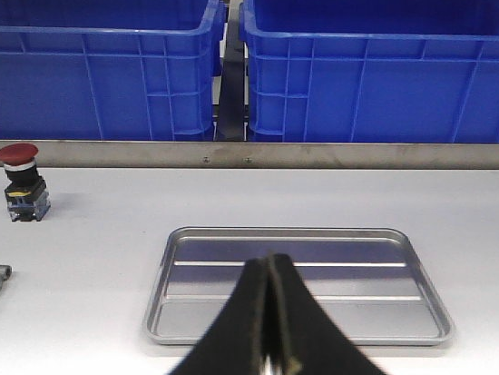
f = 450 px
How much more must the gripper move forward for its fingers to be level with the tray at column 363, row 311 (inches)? Along the gripper's pointing direction, the tray at column 363, row 311 lies ahead of the fingertips by 8.0 in.
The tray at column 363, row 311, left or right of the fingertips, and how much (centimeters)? The arm's lateral step to align the jaws with the tray at column 363, row 311 is 7.9 cm right.
